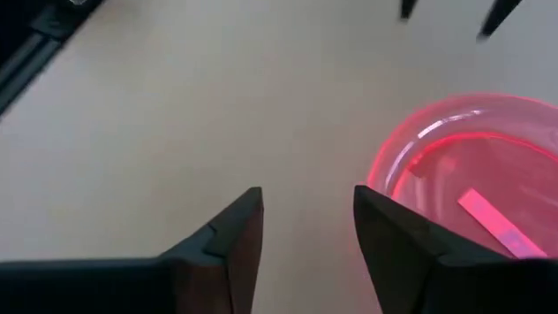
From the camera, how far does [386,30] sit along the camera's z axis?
0.631 feet

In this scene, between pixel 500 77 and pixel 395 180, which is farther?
pixel 500 77

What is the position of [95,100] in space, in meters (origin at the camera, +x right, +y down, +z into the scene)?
(-0.107, -0.033, 0.167)

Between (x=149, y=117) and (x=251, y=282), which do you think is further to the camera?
(x=149, y=117)

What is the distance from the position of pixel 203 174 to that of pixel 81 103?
87mm

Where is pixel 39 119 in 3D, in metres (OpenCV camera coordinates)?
(-0.136, -0.021, 0.161)

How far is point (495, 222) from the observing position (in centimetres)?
14.6

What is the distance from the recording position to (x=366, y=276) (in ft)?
0.441

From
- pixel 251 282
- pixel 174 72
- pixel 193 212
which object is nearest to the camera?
pixel 251 282

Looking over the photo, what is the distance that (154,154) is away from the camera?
0.509ft

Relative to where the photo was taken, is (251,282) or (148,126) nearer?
(251,282)

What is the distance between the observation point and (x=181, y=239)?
0.456ft

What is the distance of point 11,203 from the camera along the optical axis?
143mm

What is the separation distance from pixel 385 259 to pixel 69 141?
168 mm

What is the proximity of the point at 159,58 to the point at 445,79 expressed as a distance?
0.587 ft

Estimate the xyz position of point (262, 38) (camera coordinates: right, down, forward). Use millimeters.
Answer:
(-11, -77, 188)

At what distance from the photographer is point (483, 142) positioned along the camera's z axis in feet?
0.531

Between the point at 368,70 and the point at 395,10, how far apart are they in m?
0.058

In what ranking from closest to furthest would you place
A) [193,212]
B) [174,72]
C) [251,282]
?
[251,282], [193,212], [174,72]

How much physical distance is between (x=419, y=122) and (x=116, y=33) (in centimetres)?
19.9

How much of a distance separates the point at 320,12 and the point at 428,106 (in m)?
0.096

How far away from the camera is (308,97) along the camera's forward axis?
17.1 cm

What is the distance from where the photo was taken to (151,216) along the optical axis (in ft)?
0.468
